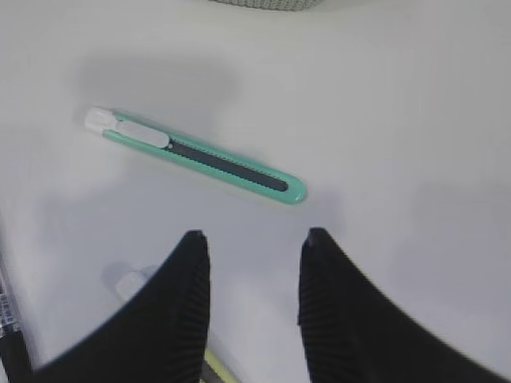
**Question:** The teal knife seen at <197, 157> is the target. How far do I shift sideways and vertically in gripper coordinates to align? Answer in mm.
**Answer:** left 28, down 44

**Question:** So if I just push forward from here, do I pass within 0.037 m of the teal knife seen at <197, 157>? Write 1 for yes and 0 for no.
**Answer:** 0

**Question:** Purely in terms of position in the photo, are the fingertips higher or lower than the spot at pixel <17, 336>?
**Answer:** higher

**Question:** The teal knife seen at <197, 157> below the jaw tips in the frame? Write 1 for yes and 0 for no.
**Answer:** 0

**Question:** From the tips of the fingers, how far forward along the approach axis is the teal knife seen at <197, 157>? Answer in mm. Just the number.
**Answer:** 139

